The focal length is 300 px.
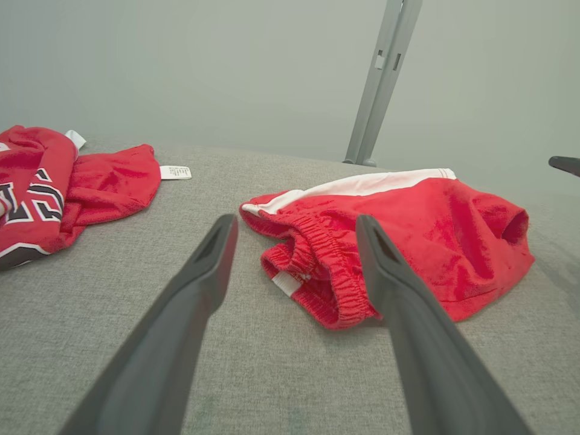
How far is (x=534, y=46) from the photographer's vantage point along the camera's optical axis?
0.602 m

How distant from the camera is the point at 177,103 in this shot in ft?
2.057

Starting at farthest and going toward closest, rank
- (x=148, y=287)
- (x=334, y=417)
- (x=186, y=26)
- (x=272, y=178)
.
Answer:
(x=186, y=26), (x=272, y=178), (x=148, y=287), (x=334, y=417)

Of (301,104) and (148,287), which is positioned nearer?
(148,287)

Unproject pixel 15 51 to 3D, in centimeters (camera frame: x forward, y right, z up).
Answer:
(52.7, -52.8, 32.0)

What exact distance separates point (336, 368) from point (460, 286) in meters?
0.111

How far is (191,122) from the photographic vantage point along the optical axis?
656 millimetres

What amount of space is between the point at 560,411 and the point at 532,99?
0.757 meters

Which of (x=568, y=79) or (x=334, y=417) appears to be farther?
(x=568, y=79)

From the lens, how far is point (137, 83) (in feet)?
1.943

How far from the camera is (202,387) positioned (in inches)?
6.29

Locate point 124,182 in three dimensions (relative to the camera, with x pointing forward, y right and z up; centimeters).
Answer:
(27.9, -15.8, 3.4)

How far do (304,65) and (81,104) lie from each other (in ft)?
1.567

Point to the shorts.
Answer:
(433,241)

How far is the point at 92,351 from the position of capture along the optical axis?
16.4 cm

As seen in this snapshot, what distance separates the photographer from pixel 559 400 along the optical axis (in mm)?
182

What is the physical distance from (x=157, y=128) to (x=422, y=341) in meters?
0.711

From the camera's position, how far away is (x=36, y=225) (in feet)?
0.640
